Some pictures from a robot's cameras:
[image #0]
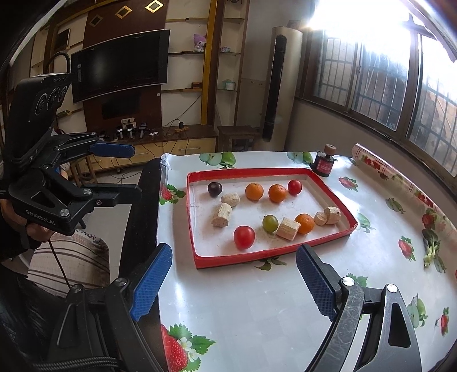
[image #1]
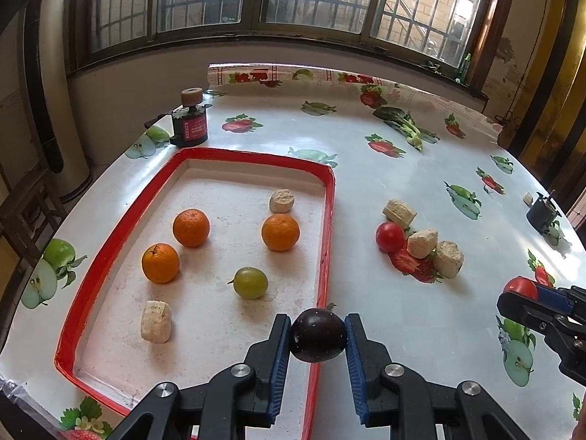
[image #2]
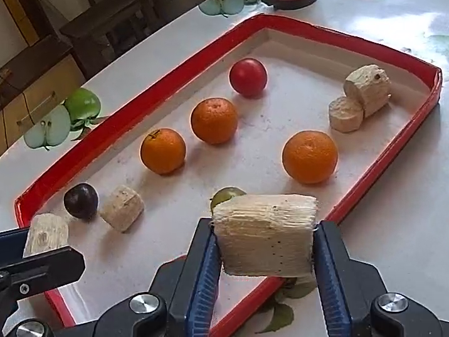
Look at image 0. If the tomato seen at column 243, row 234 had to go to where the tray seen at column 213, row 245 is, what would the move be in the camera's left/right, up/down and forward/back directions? left 43 millimetres, down 20 millimetres, forward 10 millimetres
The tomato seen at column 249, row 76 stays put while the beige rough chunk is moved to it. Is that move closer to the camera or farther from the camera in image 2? farther
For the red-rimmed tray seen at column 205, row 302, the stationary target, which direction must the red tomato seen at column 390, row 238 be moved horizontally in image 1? left
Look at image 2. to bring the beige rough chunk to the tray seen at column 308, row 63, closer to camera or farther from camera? farther
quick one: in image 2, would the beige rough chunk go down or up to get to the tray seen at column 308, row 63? up
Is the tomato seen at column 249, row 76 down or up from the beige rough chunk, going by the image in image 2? up
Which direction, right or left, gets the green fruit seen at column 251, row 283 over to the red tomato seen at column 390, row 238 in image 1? right
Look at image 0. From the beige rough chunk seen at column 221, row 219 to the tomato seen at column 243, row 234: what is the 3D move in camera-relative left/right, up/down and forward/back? right 32 millimetres, down 19 millimetres, back 24 millimetres
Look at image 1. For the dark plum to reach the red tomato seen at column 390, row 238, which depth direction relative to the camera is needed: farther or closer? farther
